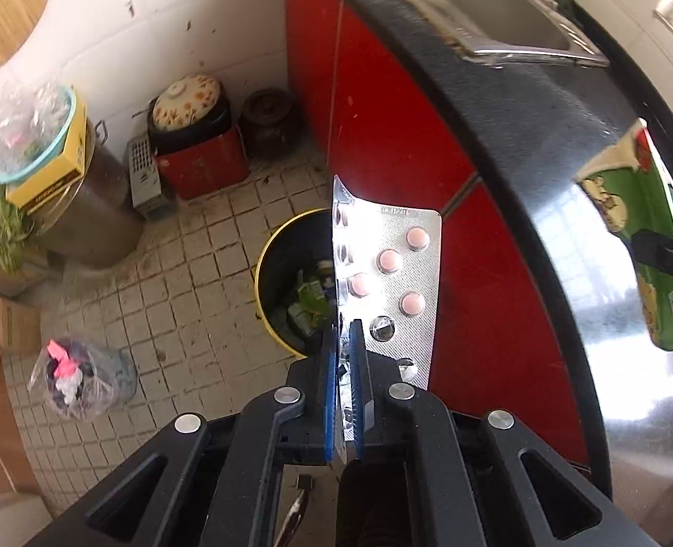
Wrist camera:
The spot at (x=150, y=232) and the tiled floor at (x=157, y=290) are 221mm apart.
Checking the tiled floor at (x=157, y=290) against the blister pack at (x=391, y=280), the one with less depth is the blister pack.
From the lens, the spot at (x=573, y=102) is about 272mm away.
